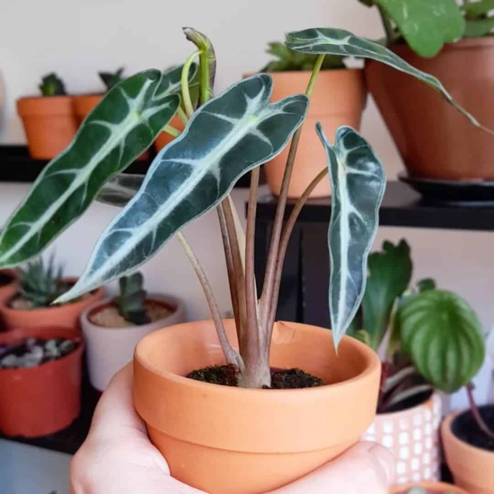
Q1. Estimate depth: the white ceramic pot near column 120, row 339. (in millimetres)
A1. 778 mm

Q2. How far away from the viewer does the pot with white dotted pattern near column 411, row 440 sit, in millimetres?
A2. 655 mm

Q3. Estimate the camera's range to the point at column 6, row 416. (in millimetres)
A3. 773 mm

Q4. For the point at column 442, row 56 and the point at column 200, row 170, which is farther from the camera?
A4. the point at column 442, row 56

